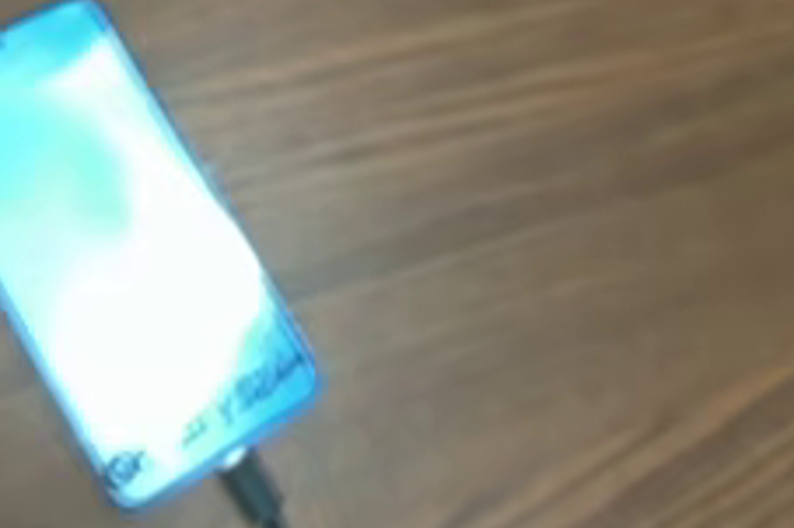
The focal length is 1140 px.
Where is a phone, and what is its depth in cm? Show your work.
Location: (110, 250)
Edge pixels: (0, 306), (210, 186)
Apparent size = √((210 − 0)² + (306 − 186)²) = 242 px
True size ≈ 7.6 cm
Distance = focal length × true size / apparent size = 1140 × 7.6 / 242 = 35.8 cm
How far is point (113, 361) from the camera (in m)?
0.356
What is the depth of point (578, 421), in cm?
39.4
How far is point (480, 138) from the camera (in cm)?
41.4
